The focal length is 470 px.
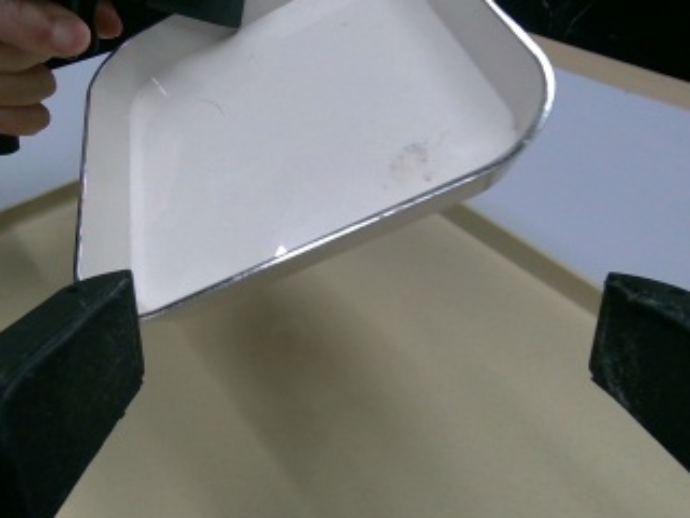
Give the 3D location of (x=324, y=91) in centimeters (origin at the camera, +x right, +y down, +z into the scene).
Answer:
(-0.8, -6.1, 17.1)

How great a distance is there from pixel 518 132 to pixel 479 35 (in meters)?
0.040

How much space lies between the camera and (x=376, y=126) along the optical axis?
15.3 cm

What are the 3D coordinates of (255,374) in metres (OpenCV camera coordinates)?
(-0.042, 0.054, 0.219)

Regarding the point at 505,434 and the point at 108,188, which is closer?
the point at 108,188

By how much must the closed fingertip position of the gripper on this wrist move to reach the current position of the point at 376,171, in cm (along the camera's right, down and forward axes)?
(0.5, -3.3, 2.9)

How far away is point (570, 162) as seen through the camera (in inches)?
13.19

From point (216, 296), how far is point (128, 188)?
0.271 ft

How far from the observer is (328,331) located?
235 millimetres

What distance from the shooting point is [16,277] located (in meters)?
0.263

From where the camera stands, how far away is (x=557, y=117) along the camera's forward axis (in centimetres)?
37.9

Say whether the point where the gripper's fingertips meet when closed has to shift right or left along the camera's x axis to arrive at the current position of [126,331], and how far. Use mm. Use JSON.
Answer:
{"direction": "left", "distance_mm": 42}

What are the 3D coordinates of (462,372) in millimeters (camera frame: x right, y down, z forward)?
(54, 52, 218)

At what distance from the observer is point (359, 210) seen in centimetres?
13.6

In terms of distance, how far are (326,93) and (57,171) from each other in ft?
0.891

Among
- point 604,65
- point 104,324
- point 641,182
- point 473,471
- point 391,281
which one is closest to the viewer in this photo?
point 104,324

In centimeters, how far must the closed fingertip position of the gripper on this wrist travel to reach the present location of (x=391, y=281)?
14.6

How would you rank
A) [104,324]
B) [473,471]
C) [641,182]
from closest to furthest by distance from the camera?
[104,324], [473,471], [641,182]

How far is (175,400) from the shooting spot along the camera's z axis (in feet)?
0.687

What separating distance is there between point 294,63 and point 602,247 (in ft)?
0.669

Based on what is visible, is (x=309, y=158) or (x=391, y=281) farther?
(x=391, y=281)

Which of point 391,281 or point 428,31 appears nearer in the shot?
point 428,31

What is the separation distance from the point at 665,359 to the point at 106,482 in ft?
0.647

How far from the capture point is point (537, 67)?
4.75 inches

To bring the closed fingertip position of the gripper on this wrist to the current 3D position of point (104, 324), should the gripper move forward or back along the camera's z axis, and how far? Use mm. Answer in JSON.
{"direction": "back", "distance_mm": 39}

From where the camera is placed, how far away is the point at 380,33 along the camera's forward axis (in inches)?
6.97

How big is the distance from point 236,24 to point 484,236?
0.563 ft
